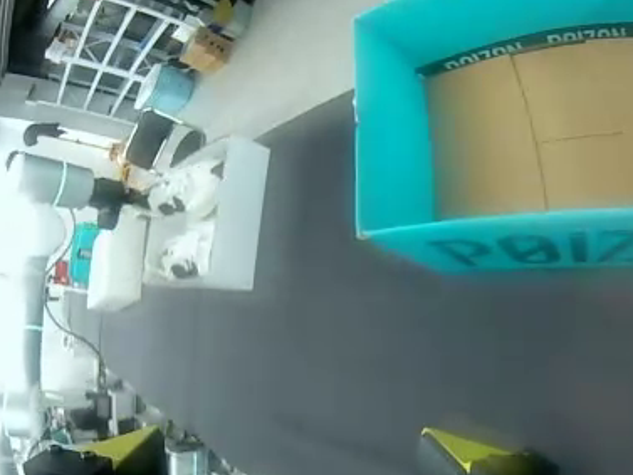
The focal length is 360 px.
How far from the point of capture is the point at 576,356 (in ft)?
0.874

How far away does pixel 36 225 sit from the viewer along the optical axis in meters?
0.563

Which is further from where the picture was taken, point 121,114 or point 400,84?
point 121,114

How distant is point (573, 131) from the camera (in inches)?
12.13

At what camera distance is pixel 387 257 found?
461 mm

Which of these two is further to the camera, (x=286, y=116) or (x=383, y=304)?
(x=286, y=116)

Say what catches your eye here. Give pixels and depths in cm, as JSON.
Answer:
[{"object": "teal box", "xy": [576, 244], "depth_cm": 22.4}]

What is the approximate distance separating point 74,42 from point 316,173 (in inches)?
160.94

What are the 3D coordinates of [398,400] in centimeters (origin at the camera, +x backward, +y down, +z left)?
(-39.5, 19.6, -10.4)

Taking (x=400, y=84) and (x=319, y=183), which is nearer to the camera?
(x=400, y=84)

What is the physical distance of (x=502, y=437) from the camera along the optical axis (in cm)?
29.3

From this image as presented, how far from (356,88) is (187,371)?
2.455 ft

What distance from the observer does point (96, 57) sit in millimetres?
3224

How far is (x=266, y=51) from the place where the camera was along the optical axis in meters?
2.557

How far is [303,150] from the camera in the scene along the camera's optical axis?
2.096 ft

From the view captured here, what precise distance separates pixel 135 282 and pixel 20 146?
13.322 ft

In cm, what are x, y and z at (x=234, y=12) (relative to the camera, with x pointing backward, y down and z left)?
(-292.1, -225.9, 74.3)

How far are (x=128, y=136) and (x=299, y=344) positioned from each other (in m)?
4.887
